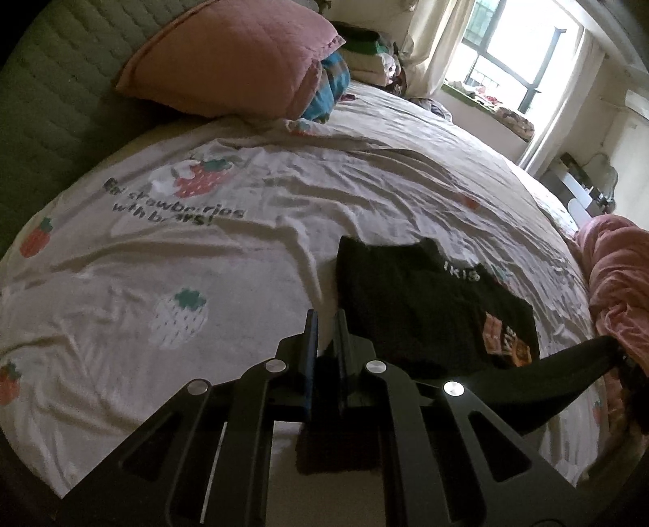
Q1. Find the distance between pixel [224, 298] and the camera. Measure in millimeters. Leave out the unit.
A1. 258

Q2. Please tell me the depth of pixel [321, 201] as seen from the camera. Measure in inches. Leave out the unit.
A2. 15.5

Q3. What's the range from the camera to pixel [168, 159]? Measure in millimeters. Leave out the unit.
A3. 364

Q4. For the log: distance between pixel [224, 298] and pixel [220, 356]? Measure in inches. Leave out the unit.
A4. 2.6

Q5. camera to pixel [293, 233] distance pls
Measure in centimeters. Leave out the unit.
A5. 33.5

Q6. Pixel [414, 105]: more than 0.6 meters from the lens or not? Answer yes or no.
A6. Yes

